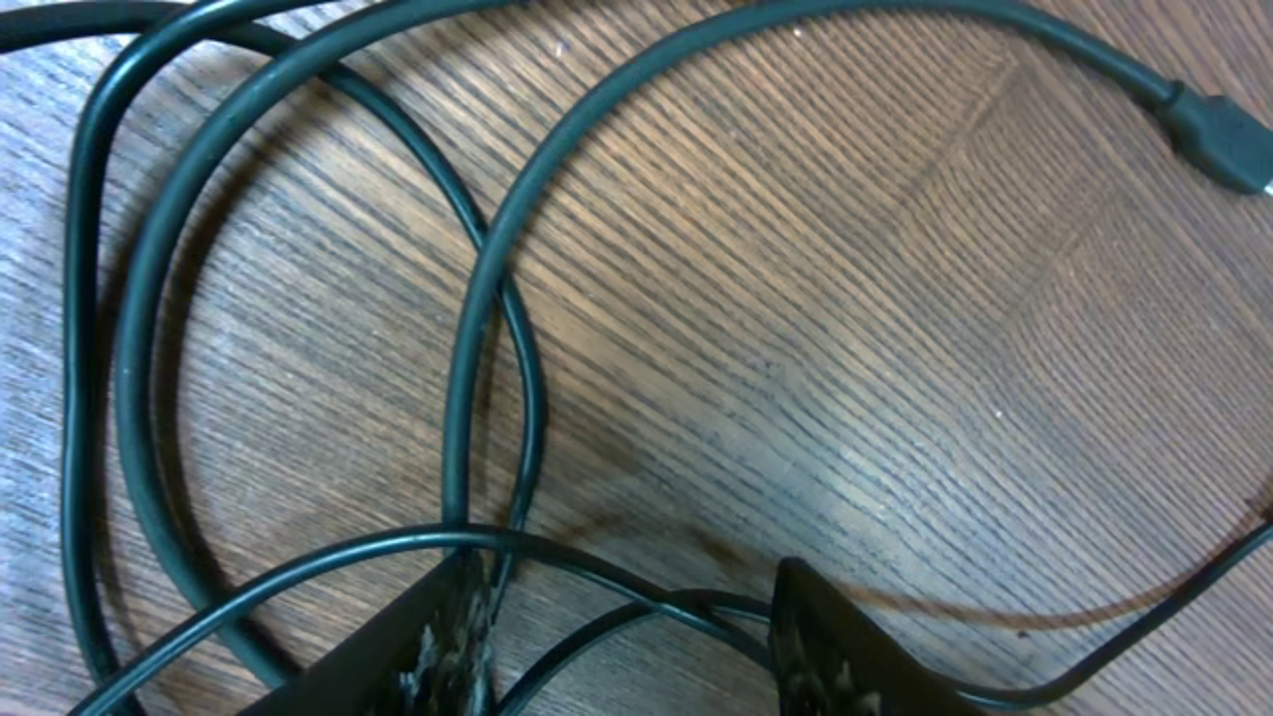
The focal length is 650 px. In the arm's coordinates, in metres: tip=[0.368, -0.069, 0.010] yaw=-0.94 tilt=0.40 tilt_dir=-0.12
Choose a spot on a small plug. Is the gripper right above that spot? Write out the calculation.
Small plug: at (1222, 140)
Spot straight below the gripper: (597, 526)
Offset right in the image ~ 0.131 m
Offset up in the image ~ 0.074 m
Image right, in the arm's axes = (cos(yaw), sin(yaw)) = (cos(-0.94), sin(-0.94)) = (0.590, -0.808)
Image up, in the arm's axes = (-sin(yaw), cos(yaw)) = (0.808, 0.590)
Move = offset right * image right + offset up * image up = 0.131 * (0.590, -0.808) + 0.074 * (0.808, 0.590) = (0.137, -0.062) m
Target = tip + move = (0.368, -0.069) + (0.137, -0.062) = (0.505, -0.131) m
Distance to move = sqrt(0.137**2 + (-0.062)**2) = 0.150 m
Lined up (within 0.02 m)? 0.150 >= 0.02, so no
